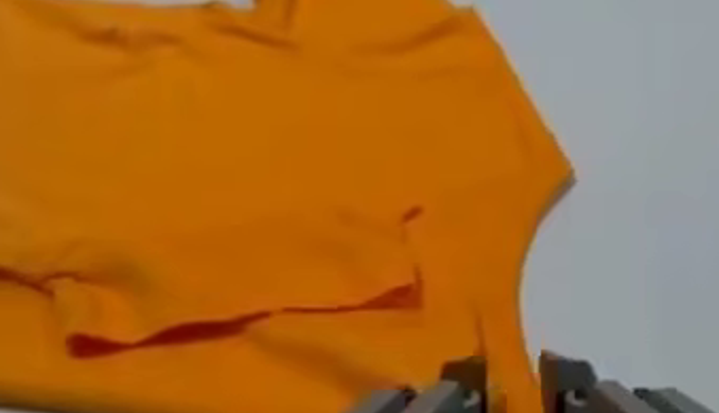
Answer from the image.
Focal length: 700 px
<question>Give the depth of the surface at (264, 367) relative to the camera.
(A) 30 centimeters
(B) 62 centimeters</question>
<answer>(A)</answer>
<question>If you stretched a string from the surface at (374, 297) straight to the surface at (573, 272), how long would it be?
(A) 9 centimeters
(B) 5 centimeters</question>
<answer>(A)</answer>
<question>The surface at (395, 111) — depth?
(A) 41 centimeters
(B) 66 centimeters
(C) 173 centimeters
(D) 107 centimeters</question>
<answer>(A)</answer>
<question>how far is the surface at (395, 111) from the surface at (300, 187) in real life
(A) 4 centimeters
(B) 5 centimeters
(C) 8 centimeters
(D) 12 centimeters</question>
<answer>(C)</answer>
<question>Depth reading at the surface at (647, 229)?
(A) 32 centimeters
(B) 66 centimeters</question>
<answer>(A)</answer>
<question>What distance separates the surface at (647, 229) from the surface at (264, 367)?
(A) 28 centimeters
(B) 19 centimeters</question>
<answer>(B)</answer>
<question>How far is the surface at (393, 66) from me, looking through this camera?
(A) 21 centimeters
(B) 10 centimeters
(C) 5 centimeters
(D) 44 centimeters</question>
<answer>(D)</answer>
